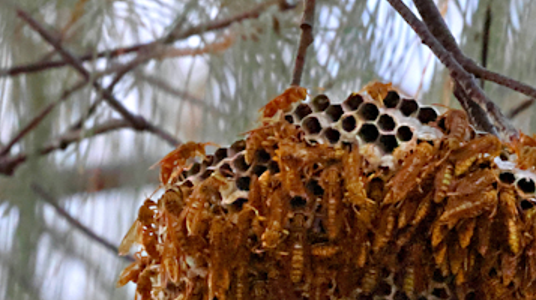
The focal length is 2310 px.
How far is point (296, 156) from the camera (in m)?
0.612
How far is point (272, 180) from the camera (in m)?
0.612
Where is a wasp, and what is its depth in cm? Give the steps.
Location: (356, 186)
Edges: (347, 149), (365, 227)
Span in pixels = sqrt((365 - 347)^2 + (227 - 149)^2) = 80 px
True span: about 2.1 cm
Depth = focal length * true span / span in pixels = 2310 * 2.1 / 80 = 60.6 cm
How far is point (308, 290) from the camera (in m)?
0.624
